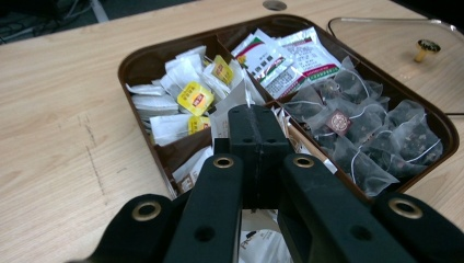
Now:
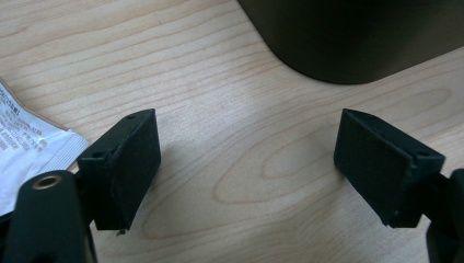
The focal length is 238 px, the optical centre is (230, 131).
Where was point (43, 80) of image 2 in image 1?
out of view
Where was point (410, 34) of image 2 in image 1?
out of view
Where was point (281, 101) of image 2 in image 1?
out of view
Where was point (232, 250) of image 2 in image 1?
out of view
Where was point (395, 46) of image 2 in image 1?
out of view
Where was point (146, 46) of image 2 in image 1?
out of view
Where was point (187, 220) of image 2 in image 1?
out of view
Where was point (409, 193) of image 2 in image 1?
on the gripper
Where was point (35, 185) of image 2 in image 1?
on the gripper
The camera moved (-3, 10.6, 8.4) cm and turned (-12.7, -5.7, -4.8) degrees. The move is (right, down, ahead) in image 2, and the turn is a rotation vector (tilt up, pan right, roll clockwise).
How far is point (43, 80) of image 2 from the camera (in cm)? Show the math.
Same point in image 1: out of view, so can't triangulate
Depth ≈ 11.7 cm
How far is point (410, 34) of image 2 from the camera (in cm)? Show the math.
Same point in image 1: out of view, so can't triangulate
Depth ≈ 9.2 cm
